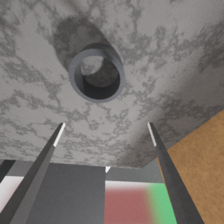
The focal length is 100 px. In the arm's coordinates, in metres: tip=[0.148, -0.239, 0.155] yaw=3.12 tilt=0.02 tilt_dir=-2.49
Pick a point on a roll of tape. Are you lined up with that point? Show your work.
Roll of tape: pixel (89, 89)
Where the gripper would land: (108, 79)
Gap right in the image ~ -0.039 m
Gap up in the image ~ -0.011 m
Image right, in the arm's axes = (cos(yaw), sin(yaw)) = (cos(3.12), sin(3.12)) = (-1.000, 0.022)
Image up, in the arm's axes = (-sin(yaw), cos(yaw)) = (-0.022, -1.000)
Move = gap right * image right + gap up * image up = -0.039 * (-1.000, 0.022) + (-0.011) * (-0.022, -1.000) = (0.039, 0.010) m
Goal = tip + move = (0.148, -0.239) + (0.039, 0.010) = (0.187, -0.229) m
Distance to move = sqrt(0.039**2 + 0.010**2) = 0.040 m
Lined up (within 0.02 m)? 0.040 >= 0.02, so no
